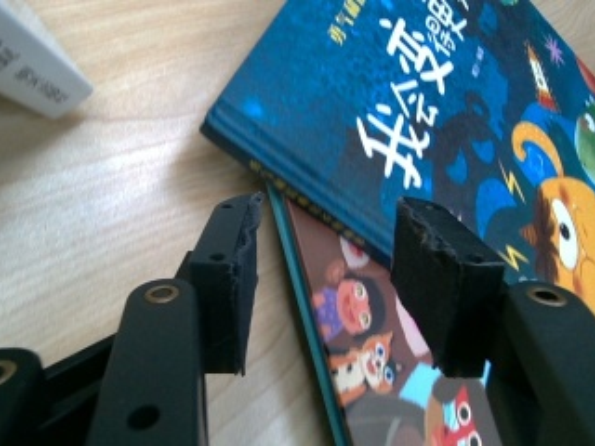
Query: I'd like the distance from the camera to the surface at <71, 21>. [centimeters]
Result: 13.1
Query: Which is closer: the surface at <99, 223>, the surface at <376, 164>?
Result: surface at <99, 223>
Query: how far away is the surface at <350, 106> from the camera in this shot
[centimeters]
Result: 14.9
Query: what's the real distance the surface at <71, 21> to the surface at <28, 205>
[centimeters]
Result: 6.5
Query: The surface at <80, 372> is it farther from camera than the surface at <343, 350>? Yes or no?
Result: no
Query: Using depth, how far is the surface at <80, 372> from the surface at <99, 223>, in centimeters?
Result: 6.4
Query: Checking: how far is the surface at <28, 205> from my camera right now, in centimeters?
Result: 11.1
